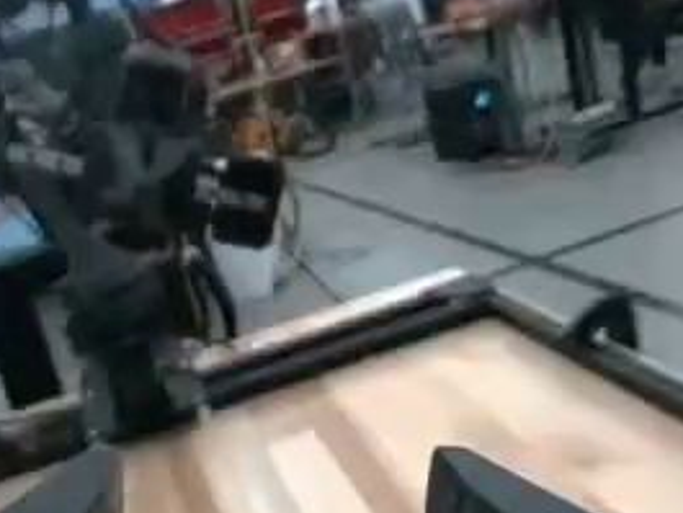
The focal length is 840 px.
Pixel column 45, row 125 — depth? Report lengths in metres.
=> 0.540
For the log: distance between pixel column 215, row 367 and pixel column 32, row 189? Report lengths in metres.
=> 0.214
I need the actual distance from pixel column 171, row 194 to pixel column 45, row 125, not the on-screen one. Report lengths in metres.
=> 0.095
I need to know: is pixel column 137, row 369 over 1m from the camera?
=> No.
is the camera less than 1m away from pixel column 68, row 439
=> Yes.
